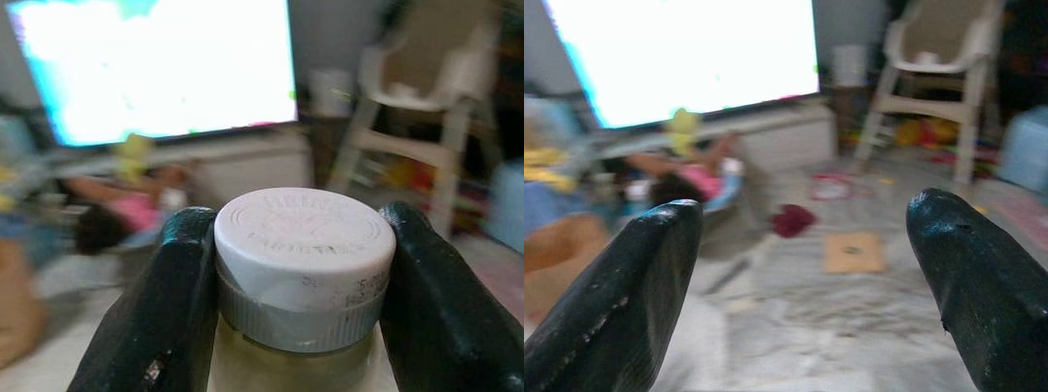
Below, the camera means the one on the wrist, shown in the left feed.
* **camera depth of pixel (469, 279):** 6 cm
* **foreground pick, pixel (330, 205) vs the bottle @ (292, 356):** the bottle @ (292, 356)
